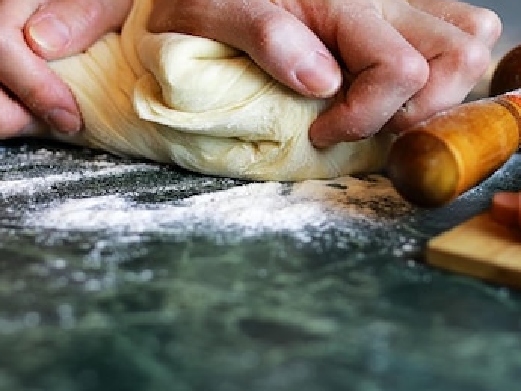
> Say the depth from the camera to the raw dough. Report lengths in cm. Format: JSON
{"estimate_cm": 64.6}
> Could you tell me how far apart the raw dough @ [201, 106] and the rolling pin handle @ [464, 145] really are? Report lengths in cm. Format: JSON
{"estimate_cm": 12.9}
